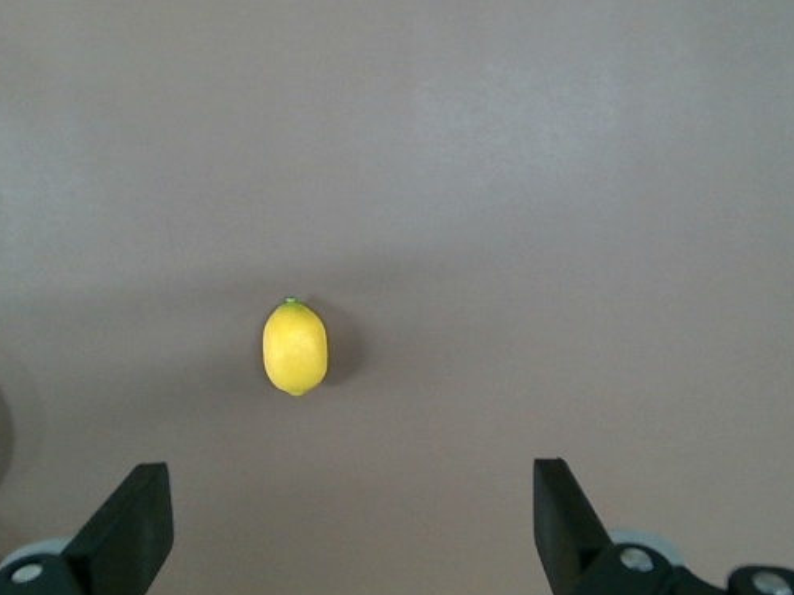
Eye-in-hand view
The gripper's remaining advance to be level with the lemon located at 292,330 is 0.403 meters.
